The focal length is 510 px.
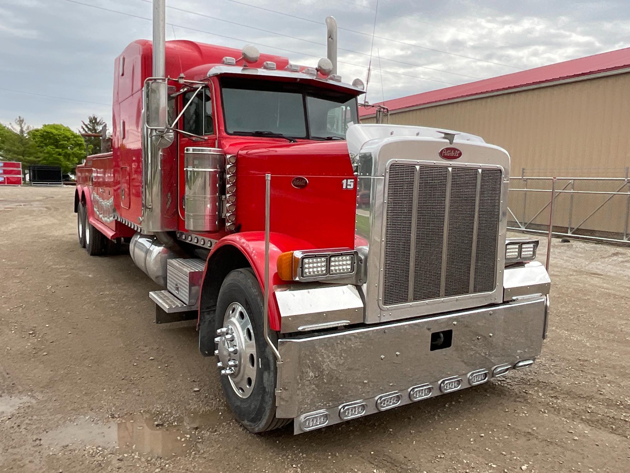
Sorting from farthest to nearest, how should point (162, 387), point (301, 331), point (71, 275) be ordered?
point (71, 275), point (162, 387), point (301, 331)

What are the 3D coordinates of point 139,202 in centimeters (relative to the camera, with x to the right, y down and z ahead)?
(-193, -37, 559)

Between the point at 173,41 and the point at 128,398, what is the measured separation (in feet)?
12.3

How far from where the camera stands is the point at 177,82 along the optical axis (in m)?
4.77

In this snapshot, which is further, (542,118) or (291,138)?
(542,118)

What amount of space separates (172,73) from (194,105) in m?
0.68

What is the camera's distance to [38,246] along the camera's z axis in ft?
34.9

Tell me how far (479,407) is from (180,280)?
2804mm

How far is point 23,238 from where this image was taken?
1175 centimetres

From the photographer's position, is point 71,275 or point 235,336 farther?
point 71,275

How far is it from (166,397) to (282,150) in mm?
2061

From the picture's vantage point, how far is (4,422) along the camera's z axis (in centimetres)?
341

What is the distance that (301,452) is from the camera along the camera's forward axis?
3.14 metres

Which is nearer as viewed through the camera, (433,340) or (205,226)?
(433,340)

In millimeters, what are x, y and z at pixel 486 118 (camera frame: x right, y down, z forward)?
(5531, -3796, 16344)

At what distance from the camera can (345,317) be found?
2953mm

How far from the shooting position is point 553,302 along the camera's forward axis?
687cm

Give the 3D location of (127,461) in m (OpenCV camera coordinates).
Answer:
(-1.10, 1.33, 2.99)

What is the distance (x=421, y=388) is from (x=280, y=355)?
3.37 feet

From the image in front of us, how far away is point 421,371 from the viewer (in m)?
3.22

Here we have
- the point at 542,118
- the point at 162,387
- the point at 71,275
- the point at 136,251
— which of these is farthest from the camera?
the point at 542,118

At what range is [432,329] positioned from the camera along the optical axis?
321 cm

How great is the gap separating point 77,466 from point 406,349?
6.72 feet
